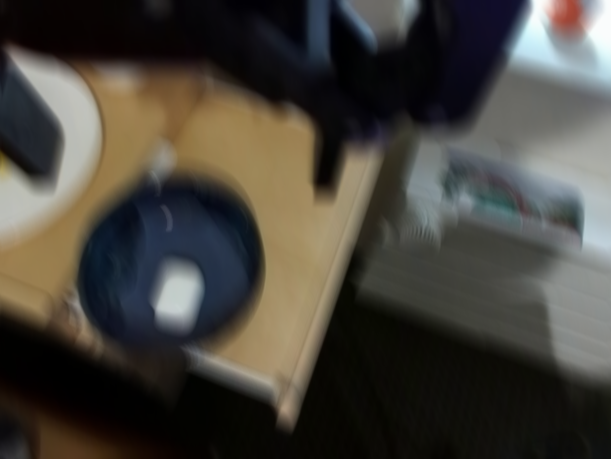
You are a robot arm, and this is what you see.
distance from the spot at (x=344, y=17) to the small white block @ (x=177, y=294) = 16.5 inches
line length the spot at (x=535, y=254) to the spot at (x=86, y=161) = 25.5 inches
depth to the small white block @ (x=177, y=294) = 19.0 inches
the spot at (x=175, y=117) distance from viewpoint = 22.9 inches
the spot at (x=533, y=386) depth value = 48.1 inches
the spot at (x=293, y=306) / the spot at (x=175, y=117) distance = 11.0 inches
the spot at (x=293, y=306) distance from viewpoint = 20.3 inches
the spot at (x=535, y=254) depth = 29.1 inches
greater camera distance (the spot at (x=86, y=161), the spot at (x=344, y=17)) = The spot at (x=86, y=161)
